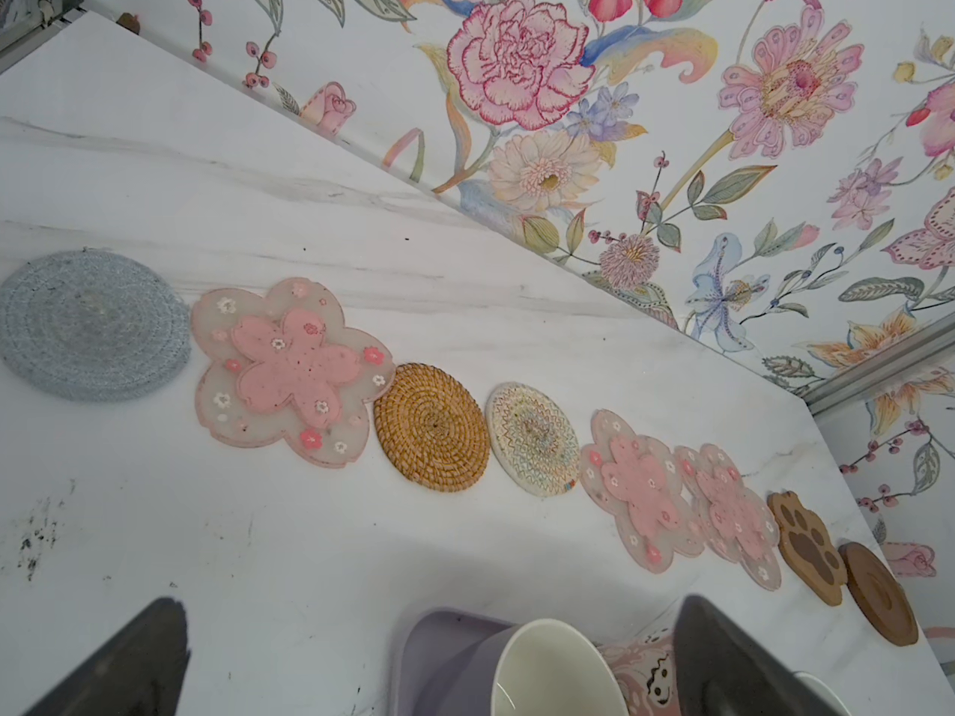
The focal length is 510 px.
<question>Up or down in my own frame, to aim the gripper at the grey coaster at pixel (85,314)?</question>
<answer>Down.</answer>
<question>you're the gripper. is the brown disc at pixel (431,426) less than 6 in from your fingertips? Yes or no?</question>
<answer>No.</answer>
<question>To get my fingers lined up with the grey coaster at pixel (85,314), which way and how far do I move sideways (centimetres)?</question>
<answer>Left: 21.3 cm.</answer>
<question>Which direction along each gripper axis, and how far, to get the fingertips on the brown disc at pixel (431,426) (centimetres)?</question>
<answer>Right: 0.4 cm / down: 15.3 cm / forward: 27.5 cm.</answer>
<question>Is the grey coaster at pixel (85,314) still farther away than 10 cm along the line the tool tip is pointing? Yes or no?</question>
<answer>Yes.</answer>
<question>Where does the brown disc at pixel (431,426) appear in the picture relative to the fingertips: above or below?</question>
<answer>Above.</answer>
